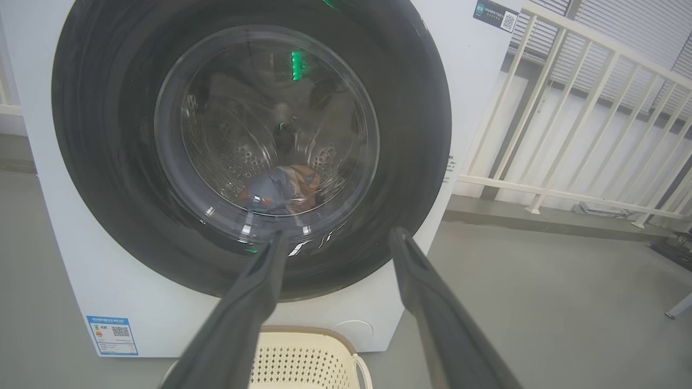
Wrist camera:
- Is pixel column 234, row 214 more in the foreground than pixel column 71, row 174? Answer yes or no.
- no
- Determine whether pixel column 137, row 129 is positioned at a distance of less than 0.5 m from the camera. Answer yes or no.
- yes
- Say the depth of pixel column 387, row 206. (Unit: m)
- 0.407 m
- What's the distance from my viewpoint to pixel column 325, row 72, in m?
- 0.357 m
